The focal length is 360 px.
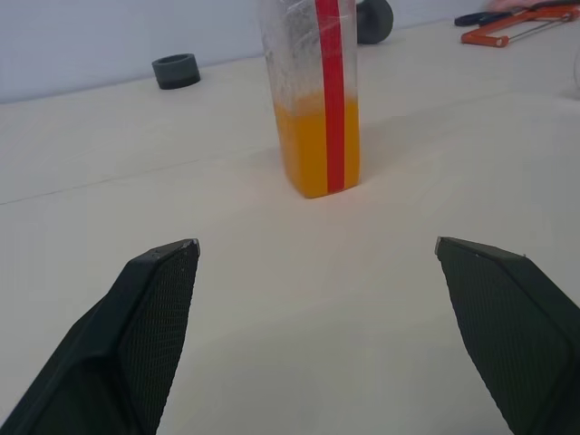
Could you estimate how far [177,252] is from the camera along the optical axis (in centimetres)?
8.8

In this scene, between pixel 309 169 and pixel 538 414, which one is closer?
pixel 538 414

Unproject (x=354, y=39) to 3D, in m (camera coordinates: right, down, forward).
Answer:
(0.037, -0.101, 0.198)

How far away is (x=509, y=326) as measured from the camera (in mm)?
71

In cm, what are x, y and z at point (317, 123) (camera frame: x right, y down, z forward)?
(1.8, -5.9, 21.8)

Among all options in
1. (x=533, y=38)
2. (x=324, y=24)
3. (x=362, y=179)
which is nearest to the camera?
(x=324, y=24)

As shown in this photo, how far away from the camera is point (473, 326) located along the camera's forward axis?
0.084 m

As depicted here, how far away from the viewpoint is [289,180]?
27.1 cm

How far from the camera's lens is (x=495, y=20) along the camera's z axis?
545mm

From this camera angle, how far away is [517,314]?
68mm

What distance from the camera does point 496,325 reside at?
0.075 m

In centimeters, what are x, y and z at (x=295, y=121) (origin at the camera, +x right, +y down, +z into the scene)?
(0.4, -6.0, 21.7)

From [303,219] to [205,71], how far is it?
0.446 meters

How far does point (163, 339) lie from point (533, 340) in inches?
2.84

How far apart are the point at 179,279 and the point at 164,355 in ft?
0.062

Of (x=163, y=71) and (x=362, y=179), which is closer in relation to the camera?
(x=362, y=179)

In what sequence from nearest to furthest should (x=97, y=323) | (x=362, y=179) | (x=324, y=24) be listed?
1. (x=97, y=323)
2. (x=324, y=24)
3. (x=362, y=179)

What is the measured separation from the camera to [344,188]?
24.9cm

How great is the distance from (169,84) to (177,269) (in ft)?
1.640

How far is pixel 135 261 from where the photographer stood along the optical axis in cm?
7.6

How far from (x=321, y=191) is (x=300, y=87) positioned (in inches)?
2.86
